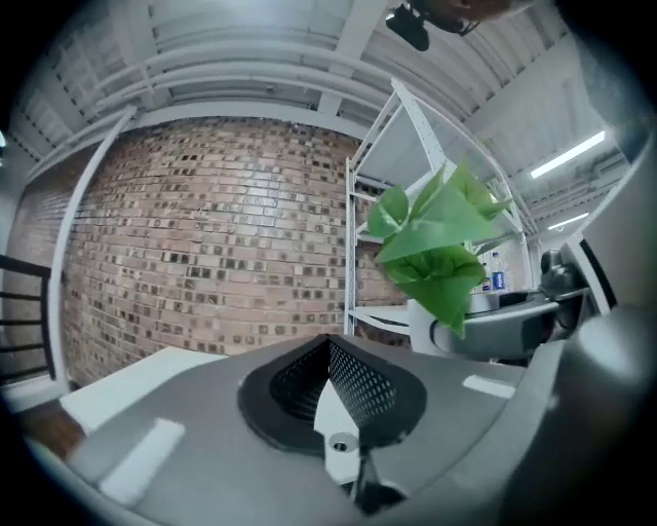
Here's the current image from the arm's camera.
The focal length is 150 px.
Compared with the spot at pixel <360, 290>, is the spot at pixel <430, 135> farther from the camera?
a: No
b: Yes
a

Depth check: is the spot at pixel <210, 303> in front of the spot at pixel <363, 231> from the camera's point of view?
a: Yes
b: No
a

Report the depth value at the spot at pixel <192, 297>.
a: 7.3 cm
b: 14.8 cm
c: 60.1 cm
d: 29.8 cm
c

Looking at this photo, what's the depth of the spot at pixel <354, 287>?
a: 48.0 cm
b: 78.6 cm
b

